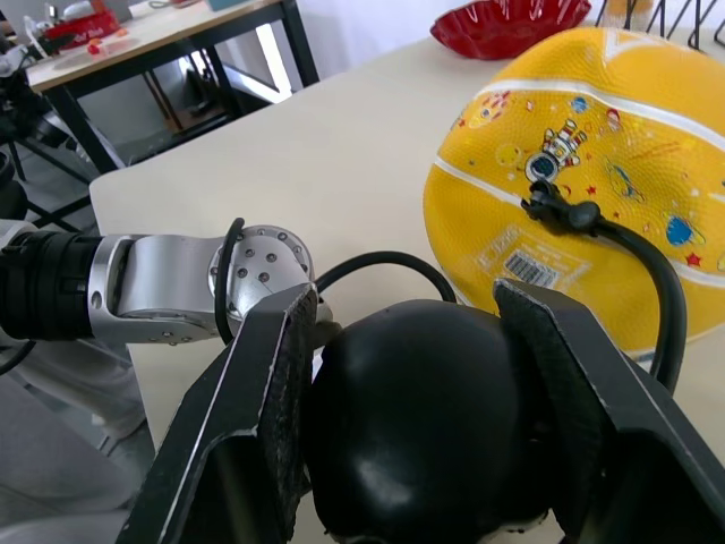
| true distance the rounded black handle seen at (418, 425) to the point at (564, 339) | 0.03 metres |
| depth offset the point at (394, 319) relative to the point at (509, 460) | 0.02 metres |
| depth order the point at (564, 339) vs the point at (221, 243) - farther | The point at (221, 243) |
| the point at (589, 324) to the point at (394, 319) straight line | 0.03 metres |
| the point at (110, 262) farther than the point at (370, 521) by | 0.17 metres |
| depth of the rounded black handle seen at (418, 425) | 0.07 metres |
